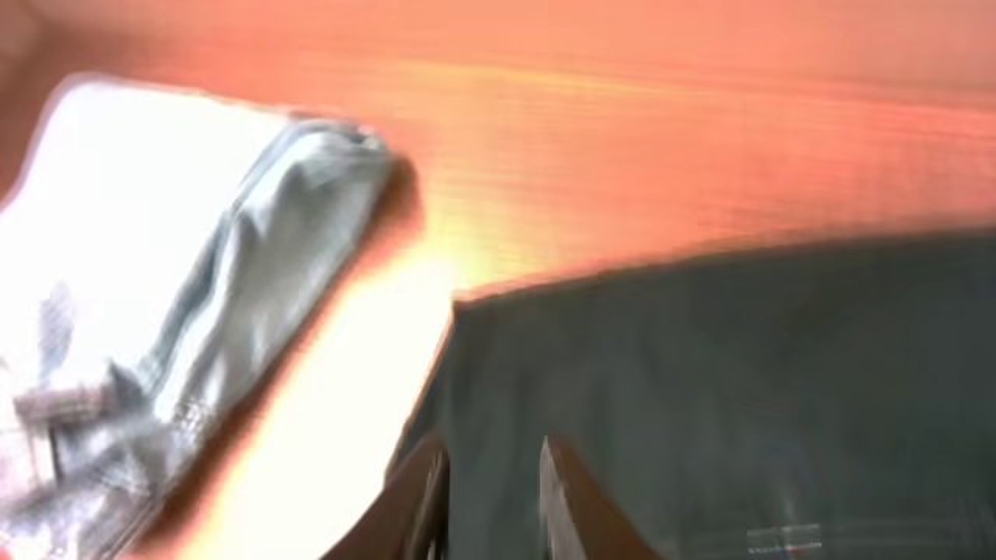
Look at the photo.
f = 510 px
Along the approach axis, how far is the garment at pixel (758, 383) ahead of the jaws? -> 5.1 in
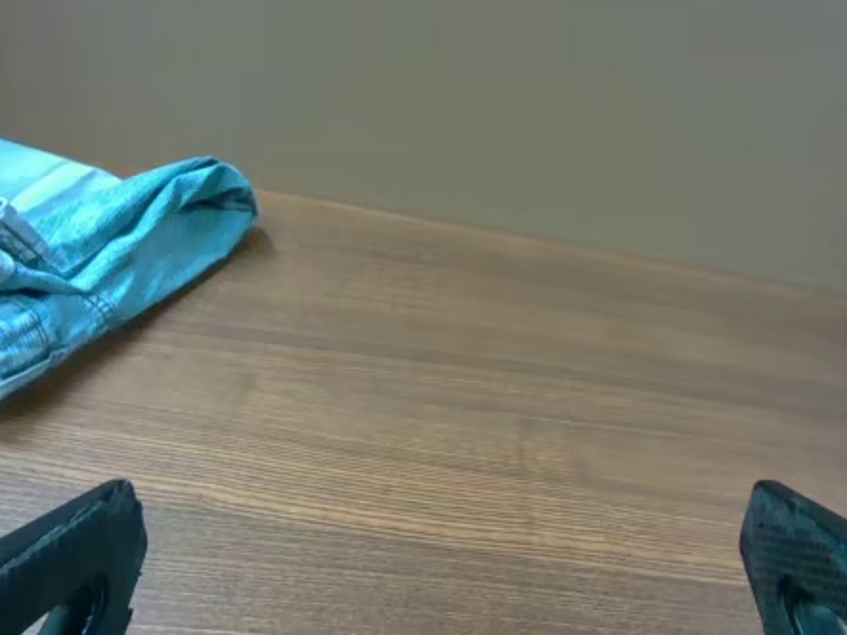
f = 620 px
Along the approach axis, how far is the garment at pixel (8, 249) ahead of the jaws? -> 8.5 in
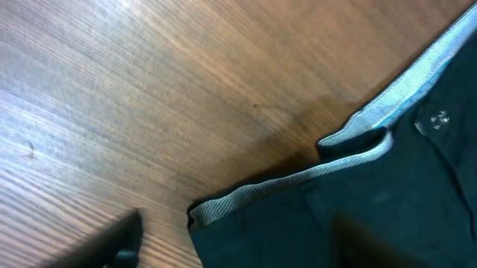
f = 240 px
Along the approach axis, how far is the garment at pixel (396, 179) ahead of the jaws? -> 3.8 in
